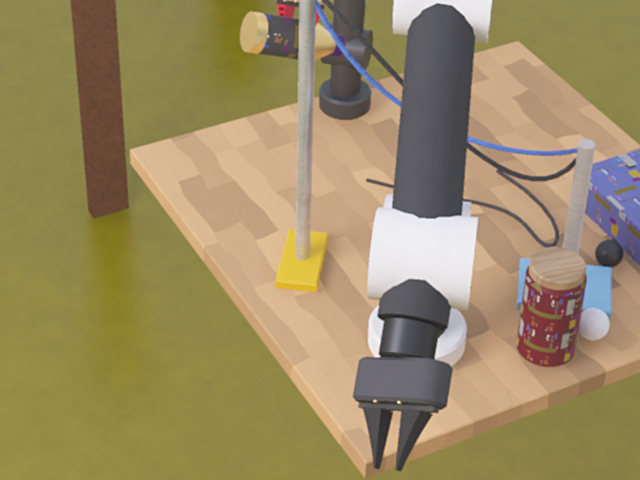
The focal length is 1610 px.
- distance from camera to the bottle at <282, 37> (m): 2.14
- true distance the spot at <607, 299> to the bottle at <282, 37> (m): 0.57
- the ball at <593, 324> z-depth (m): 2.13
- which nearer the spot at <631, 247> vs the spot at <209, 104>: spot at <631, 247>
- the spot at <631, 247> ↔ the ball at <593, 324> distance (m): 0.20
